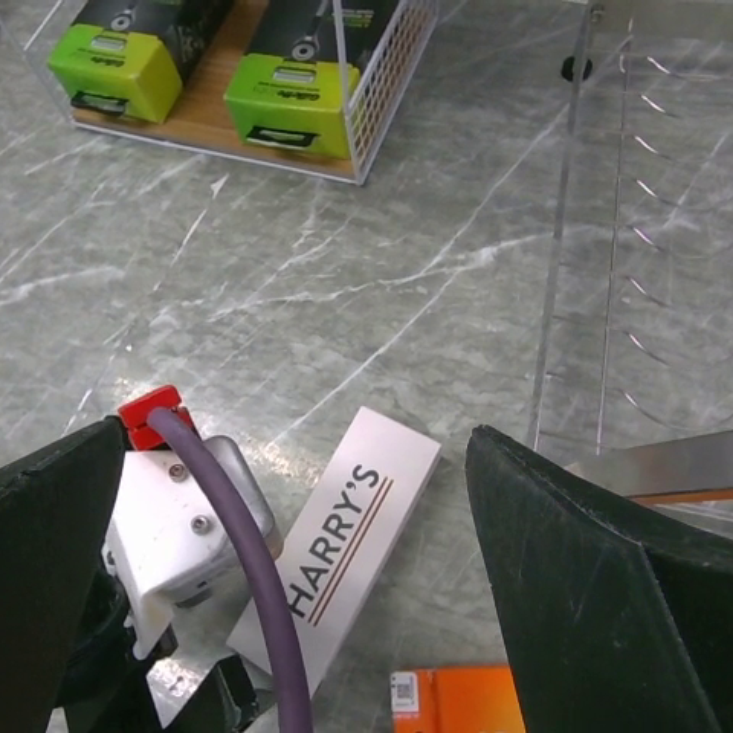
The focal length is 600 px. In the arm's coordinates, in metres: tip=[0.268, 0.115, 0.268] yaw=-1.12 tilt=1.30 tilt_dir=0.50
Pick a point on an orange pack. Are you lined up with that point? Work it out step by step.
Orange pack: at (449, 698)
Spot straight below the gripper: (375, 549)
Offset right in the picture: about 0.036 m
Offset up in the picture: about -0.079 m
Picture right, in the arm's axes = (cos(yaw), sin(yaw)) = (cos(-1.12), sin(-1.12)) = (0.436, -0.900)
Picture up, in the arm's axes = (-sin(yaw), cos(yaw)) = (0.900, 0.436)
Move = offset right * picture right + offset up * picture up = 0.036 * (0.436, -0.900) + (-0.079) * (0.900, 0.436) = (-0.055, -0.067) m
Target = tip + move = (0.268, 0.115) + (-0.055, -0.067) = (0.213, 0.048) m
Distance to move = sqrt((-0.055)^2 + (-0.067)^2) = 0.087 m
Lined up (within 0.02 m)? 0.087 >= 0.02, so no
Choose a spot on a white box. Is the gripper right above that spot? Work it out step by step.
White box: at (341, 538)
Spot straight below the gripper: (375, 549)
Offset right in the picture: about -0.020 m
Offset up in the picture: about 0.006 m
Picture right, in the arm's axes = (cos(yaw), sin(yaw)) = (cos(-1.12), sin(-1.12)) = (0.436, -0.900)
Picture up, in the arm's axes = (-sin(yaw), cos(yaw)) = (0.900, 0.436)
Move = offset right * picture right + offset up * picture up = -0.020 * (0.436, -0.900) + 0.006 * (0.900, 0.436) = (-0.003, 0.021) m
Target = tip + move = (0.268, 0.115) + (-0.003, 0.021) = (0.265, 0.136) m
Distance to move = sqrt((-0.003)^2 + 0.021^2) = 0.021 m
Lined up (within 0.02 m)? 0.021 >= 0.02, so no
